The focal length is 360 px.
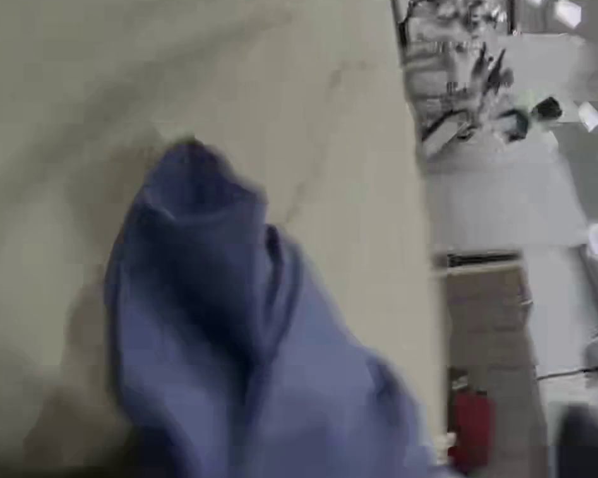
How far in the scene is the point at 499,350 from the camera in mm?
1075

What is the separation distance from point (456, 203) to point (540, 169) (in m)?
1.010

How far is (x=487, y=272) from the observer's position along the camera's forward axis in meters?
1.350

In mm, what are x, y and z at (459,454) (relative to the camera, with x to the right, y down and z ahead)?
(409, 613, 813)

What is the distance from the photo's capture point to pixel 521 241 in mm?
2655

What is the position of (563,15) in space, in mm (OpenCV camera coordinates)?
(4688, -4485, 4662)

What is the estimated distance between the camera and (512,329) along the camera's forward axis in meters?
1.115

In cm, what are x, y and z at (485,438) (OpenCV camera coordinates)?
(51.0, 60.0, 84.5)

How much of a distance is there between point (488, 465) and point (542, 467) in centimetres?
17.2

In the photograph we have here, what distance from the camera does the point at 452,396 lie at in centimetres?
98.1

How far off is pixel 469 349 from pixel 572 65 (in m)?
5.950

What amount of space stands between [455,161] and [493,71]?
61.68 inches

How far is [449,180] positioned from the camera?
3280 mm

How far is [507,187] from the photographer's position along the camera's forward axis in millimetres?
2996

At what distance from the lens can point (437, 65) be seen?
346.2cm

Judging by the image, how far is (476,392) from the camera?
0.988 m
